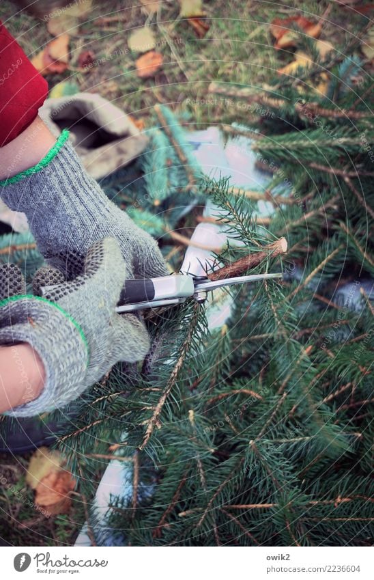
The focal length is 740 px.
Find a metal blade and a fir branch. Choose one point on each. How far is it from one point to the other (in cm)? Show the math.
Metal blade: at (233, 281), depth ≈ 68.5 cm
Fir branch: at (170, 379), depth ≈ 72.1 cm
Difference across the image ≈ 11.1 cm
Depth difference = 72.1 - 68.5 = 3.6 cm
Distance = sqrt(difference across the image^2 + depth difference^2) = sqrt(11.1^2 + 3.6^2) = 11.7 cm
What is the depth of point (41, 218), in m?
0.74
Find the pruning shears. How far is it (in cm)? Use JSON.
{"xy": [175, 290], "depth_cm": 67.7}
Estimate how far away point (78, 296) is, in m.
0.64
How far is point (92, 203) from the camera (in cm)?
72.8
